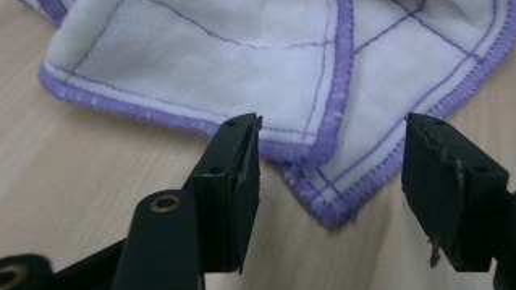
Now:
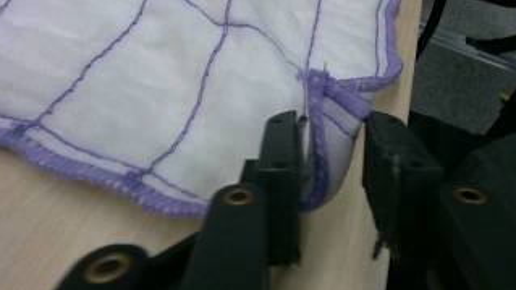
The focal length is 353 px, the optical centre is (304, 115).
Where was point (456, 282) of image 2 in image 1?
on the gripper
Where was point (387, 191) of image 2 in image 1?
on the gripper
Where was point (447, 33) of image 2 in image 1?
out of view
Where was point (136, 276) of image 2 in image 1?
on the gripper
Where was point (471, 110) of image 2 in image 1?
out of view
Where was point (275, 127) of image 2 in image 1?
on the gripper
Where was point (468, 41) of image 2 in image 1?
out of view
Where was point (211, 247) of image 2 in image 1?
on the gripper
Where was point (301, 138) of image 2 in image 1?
on the gripper
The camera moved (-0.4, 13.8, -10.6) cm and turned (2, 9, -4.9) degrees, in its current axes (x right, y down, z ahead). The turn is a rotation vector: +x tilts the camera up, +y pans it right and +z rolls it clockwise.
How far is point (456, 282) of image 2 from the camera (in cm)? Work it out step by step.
Same point in image 1: it moves with the camera, so can't triangulate
Depth ≈ 6.0 cm
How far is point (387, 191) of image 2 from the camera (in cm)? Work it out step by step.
Same point in image 1: it moves with the camera, so can't triangulate
Depth ≈ 8.0 cm
